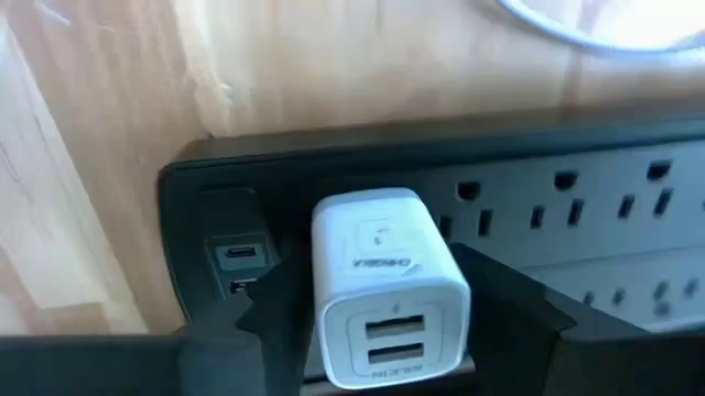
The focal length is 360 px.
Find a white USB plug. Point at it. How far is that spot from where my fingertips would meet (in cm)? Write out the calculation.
Where the fingertips would meet: at (387, 260), depth ≈ 10.9 cm
White USB plug: at (392, 289), depth ≈ 7.2 cm
Forward = object depth - fingertip depth = 7.2 - 10.9 = -3.7 cm
Right of the fingertips ≈ -0.3 cm
Down from the fingertips ≈ 0.0 cm
Total distance = √(forward² + right² + down²) = √((-3.7)² + (-0.3)² + 0.0²) = 3.7 cm
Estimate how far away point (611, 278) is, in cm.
13.3
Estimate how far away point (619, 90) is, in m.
0.139
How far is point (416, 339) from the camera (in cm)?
7.8
